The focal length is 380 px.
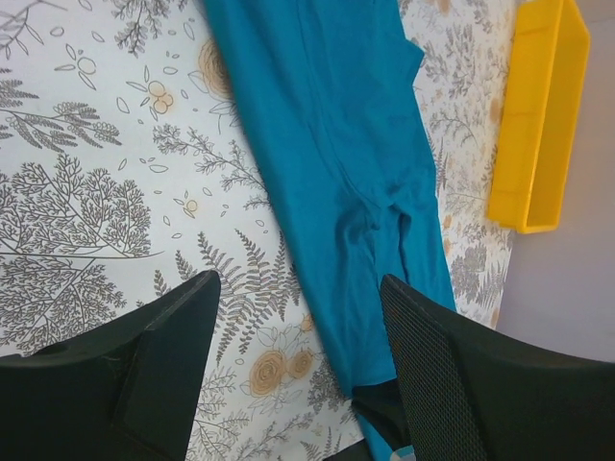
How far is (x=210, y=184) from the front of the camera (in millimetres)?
250

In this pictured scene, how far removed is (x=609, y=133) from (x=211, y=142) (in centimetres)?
81.3

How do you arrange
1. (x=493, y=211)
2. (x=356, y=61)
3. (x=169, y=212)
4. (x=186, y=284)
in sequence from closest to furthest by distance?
(x=186, y=284)
(x=169, y=212)
(x=356, y=61)
(x=493, y=211)

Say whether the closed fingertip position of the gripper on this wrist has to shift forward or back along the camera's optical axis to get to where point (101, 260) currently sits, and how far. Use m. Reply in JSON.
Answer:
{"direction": "forward", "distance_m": 0.059}

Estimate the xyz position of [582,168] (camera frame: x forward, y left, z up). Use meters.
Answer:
(0.735, -0.559, 0.129)

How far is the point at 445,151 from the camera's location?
486mm

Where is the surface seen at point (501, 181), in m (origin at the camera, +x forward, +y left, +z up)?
(0.610, -0.328, 0.086)

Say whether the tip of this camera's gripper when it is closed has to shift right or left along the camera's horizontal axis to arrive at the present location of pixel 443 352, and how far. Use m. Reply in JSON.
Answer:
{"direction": "right", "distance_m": 0.032}

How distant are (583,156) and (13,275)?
0.910m

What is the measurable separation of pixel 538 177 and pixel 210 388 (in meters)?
0.775

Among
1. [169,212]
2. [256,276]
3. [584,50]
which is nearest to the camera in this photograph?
[169,212]

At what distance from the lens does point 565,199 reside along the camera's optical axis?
748 millimetres

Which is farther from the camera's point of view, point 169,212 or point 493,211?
point 493,211

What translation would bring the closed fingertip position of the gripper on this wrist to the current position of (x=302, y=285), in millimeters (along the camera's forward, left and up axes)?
(178, -3, -27)

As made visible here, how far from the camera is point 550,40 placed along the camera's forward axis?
1.798 ft

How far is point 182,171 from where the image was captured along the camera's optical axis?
234 millimetres

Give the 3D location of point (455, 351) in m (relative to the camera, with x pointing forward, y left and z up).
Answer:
(0.075, -0.031, -0.024)

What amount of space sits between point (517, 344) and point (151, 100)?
0.213 m

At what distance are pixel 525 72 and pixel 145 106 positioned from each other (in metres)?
0.596

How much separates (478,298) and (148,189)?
24.41 inches

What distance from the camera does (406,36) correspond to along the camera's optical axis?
38.4 centimetres

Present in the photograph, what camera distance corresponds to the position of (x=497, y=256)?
2.326 feet

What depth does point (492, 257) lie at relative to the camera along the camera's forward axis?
691mm

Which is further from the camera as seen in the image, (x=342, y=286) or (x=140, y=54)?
(x=342, y=286)

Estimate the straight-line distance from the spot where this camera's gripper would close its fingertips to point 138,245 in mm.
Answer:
119

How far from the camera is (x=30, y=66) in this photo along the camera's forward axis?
0.173m

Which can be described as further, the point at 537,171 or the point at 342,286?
the point at 537,171
